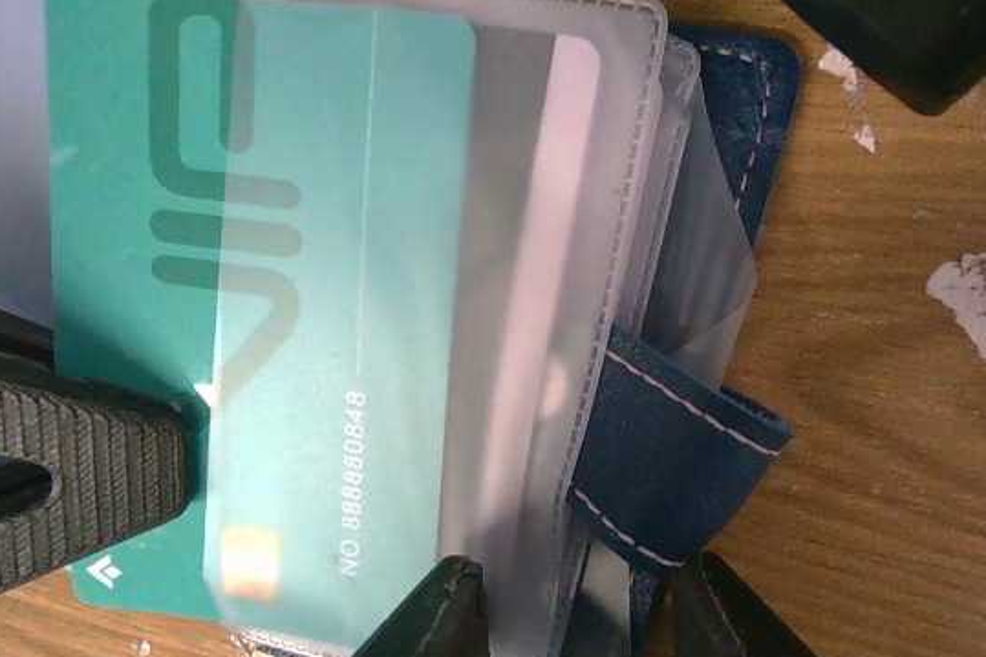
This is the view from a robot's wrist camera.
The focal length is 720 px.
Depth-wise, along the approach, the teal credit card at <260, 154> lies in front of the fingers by 20 millimetres.
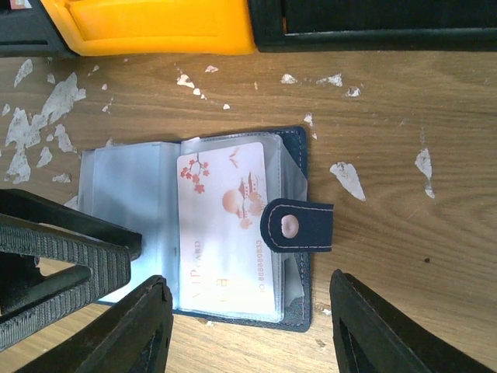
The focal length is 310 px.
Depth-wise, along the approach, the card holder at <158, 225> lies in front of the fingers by 77 millimetres.
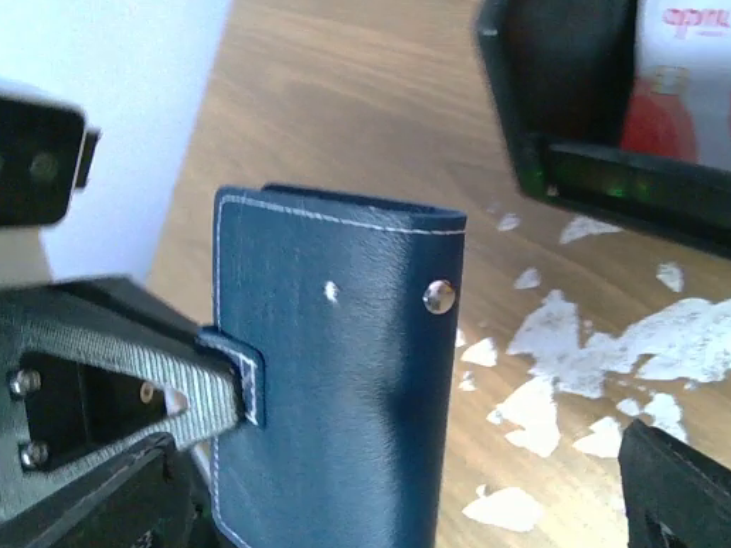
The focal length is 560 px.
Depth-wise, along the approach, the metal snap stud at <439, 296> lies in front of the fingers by 21 millimetres.
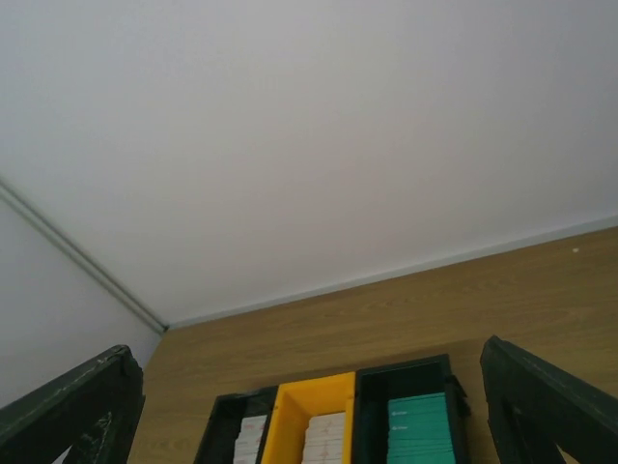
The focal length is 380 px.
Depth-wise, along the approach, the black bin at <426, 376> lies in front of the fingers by 264 millimetres.
